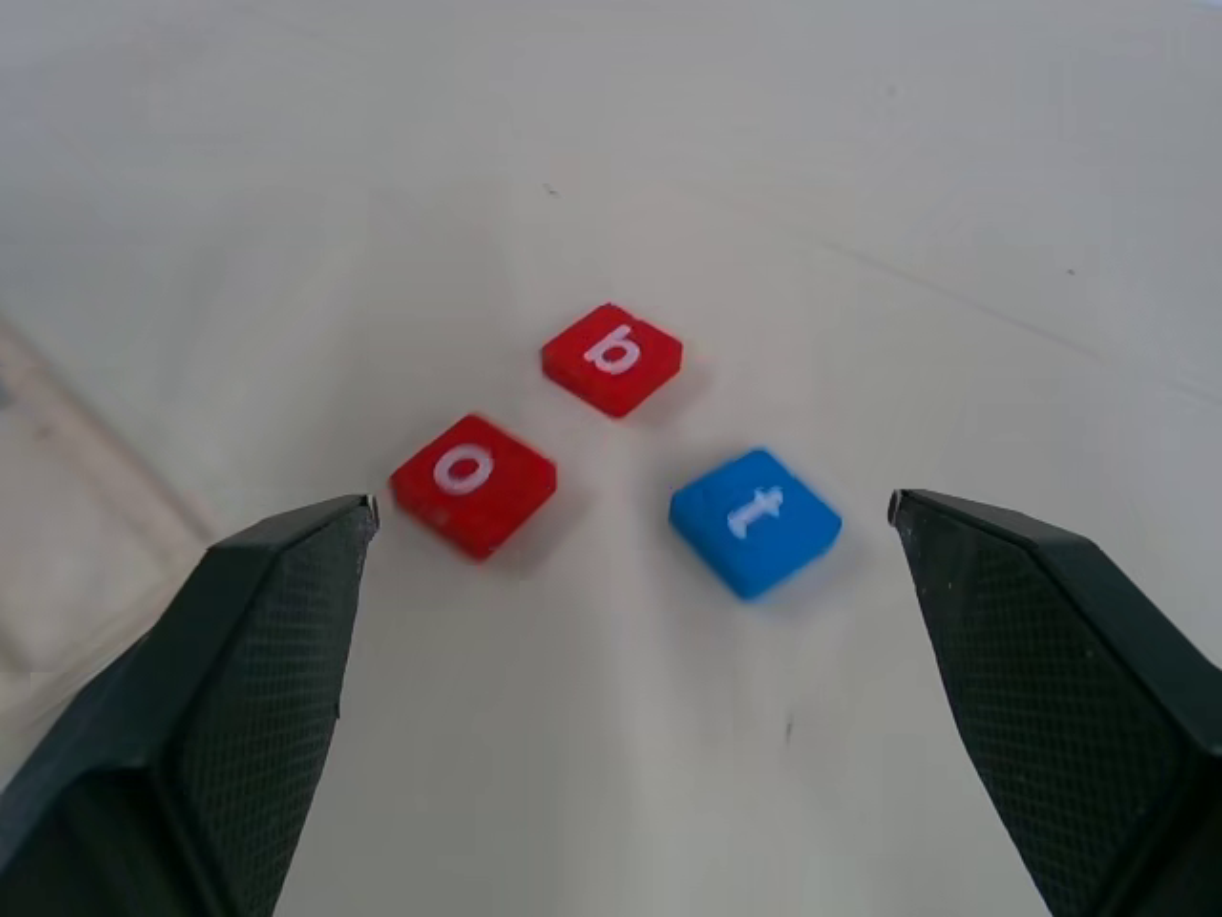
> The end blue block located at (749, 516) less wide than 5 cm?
Yes.
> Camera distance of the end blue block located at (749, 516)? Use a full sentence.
Along the camera's viewing axis, the end blue block located at (749, 516) is 183 mm out.
